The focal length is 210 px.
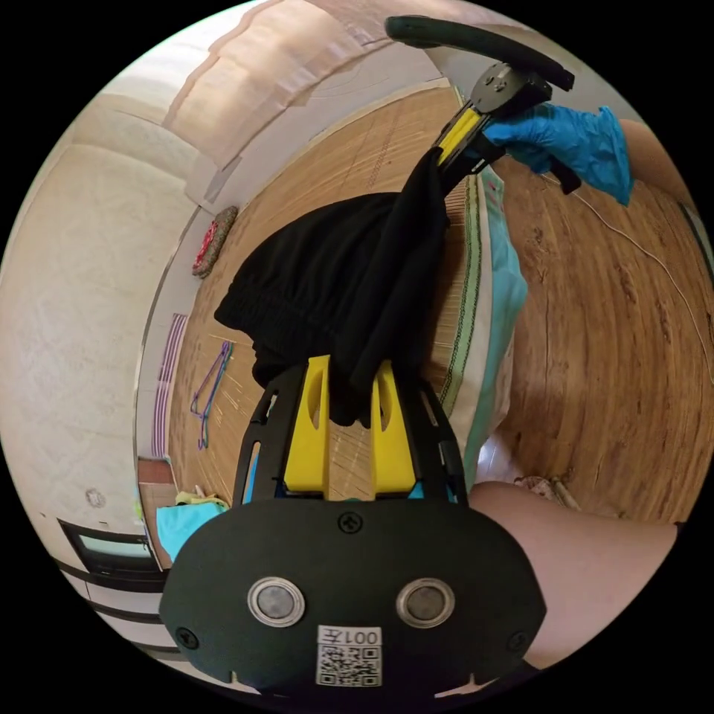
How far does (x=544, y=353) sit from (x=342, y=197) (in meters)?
0.756

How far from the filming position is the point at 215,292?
3.096ft

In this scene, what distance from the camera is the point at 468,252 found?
0.650 ft

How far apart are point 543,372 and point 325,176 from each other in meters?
0.921

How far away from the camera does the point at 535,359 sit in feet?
1.813

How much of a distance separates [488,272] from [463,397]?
0.137m

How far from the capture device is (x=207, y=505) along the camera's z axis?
379 millimetres

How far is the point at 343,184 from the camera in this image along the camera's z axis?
392mm

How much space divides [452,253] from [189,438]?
3.963 feet

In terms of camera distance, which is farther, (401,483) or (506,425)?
(506,425)

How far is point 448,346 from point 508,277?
118 millimetres

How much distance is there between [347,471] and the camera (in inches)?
8.85

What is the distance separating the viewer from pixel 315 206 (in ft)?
1.456

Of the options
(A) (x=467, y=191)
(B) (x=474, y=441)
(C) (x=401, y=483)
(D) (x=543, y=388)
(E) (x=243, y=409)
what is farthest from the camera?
(D) (x=543, y=388)

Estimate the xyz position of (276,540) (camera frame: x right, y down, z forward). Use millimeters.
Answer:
(-22, 47, 41)

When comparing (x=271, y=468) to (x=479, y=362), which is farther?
(x=479, y=362)

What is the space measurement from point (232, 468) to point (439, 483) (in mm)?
530

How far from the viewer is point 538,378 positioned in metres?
0.538

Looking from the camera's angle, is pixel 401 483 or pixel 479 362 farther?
pixel 479 362

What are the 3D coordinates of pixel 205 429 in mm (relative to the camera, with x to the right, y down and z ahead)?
(-530, 231, 585)

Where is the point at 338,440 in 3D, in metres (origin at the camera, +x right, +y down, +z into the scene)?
(-0.024, 0.095, 0.243)

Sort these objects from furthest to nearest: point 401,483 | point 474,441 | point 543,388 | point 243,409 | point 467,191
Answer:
1. point 543,388
2. point 243,409
3. point 467,191
4. point 474,441
5. point 401,483

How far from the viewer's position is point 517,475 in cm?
51.6
